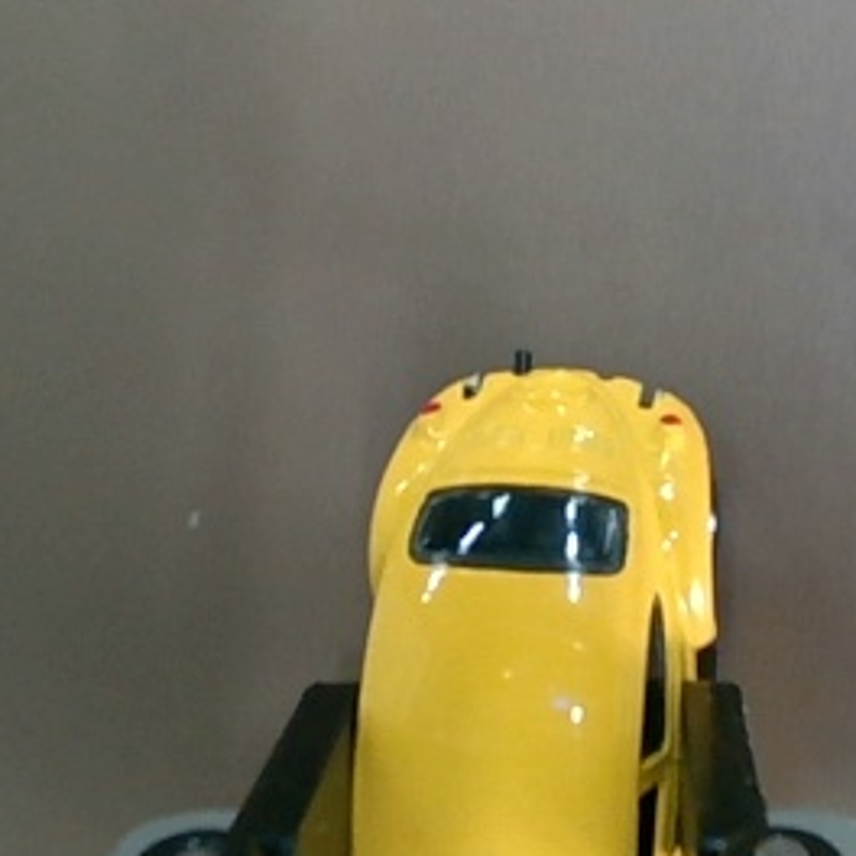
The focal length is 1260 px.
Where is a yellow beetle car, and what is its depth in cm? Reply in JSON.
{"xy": [539, 523], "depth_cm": 14.4}
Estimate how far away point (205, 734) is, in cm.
18.4
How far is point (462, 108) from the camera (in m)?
0.19
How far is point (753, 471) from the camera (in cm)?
17.6
